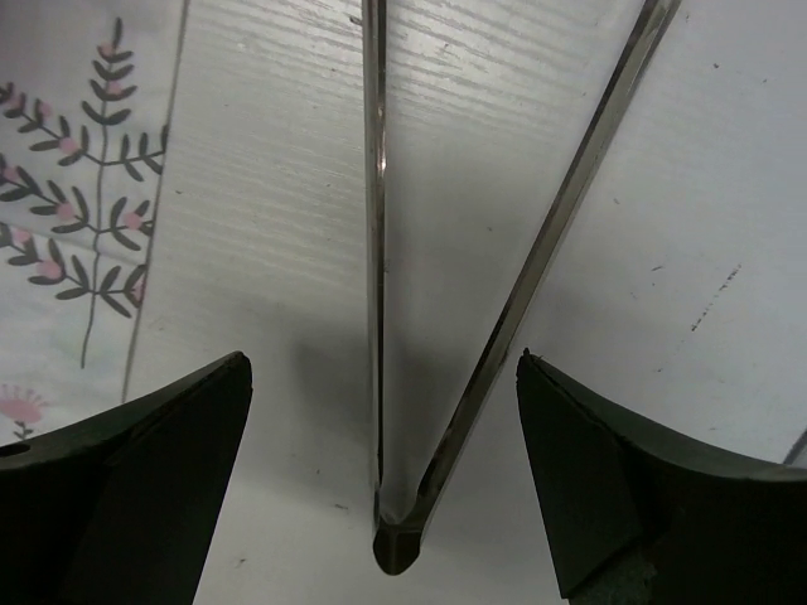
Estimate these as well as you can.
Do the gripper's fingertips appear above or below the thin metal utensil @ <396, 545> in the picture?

above

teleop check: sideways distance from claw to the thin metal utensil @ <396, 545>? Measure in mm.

4 to the right

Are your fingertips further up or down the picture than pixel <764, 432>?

up

